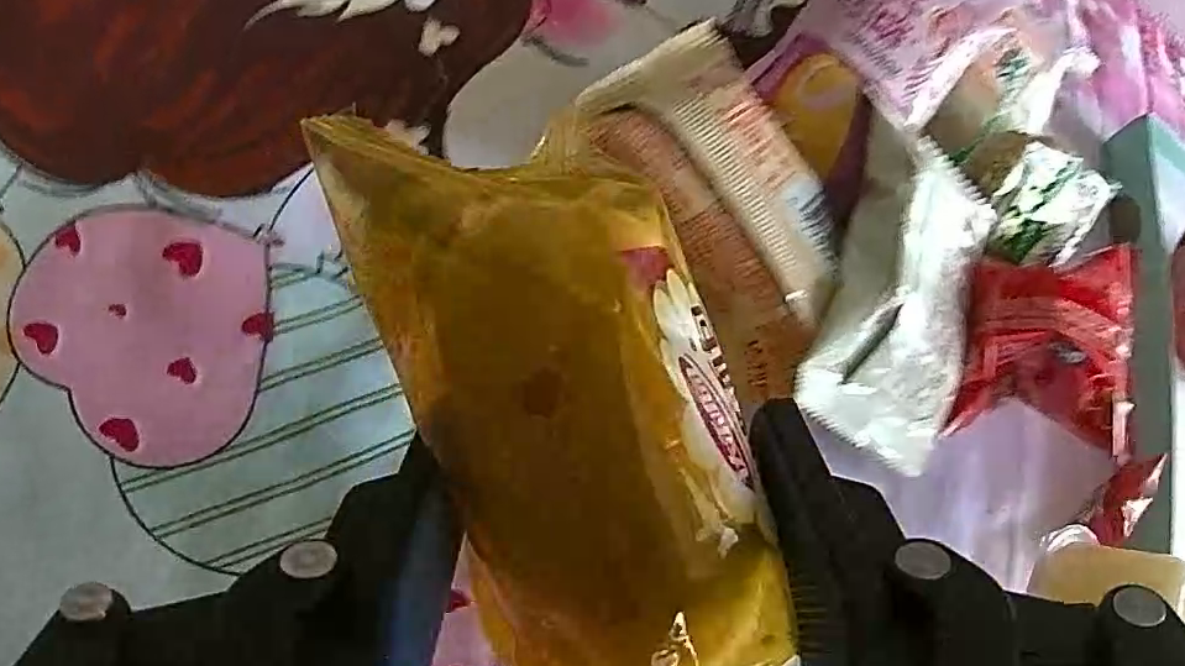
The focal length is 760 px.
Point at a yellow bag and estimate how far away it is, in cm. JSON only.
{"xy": [544, 325], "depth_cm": 9.5}
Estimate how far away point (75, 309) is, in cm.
13.8
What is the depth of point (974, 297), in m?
0.20
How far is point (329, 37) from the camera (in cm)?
19.0
